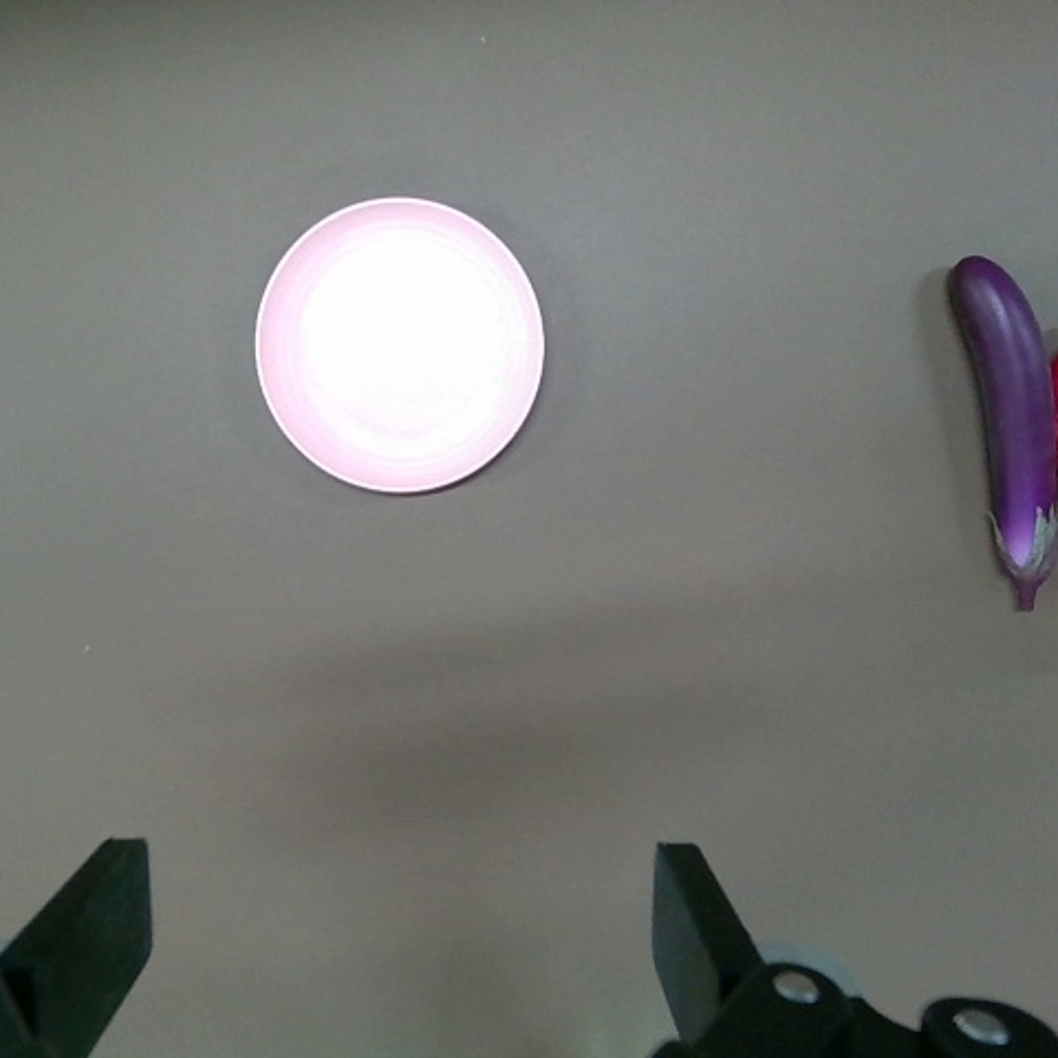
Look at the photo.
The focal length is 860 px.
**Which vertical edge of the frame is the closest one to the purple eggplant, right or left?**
Right.

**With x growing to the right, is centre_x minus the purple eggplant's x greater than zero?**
No.

